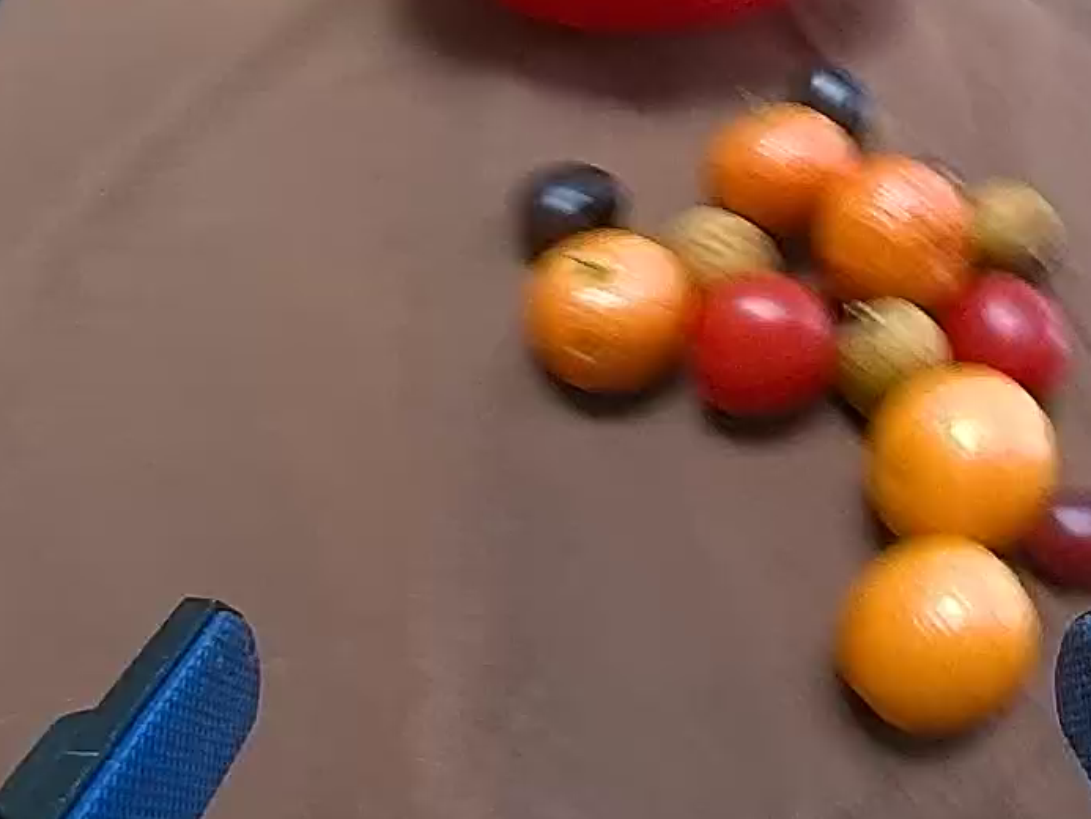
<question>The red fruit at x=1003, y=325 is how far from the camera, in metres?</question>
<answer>about 0.21 metres</answer>
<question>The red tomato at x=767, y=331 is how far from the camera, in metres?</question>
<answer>about 0.21 metres</answer>
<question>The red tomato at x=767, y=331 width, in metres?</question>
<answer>about 0.03 metres</answer>
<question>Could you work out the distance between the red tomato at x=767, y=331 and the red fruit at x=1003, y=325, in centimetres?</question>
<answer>about 6 centimetres</answer>
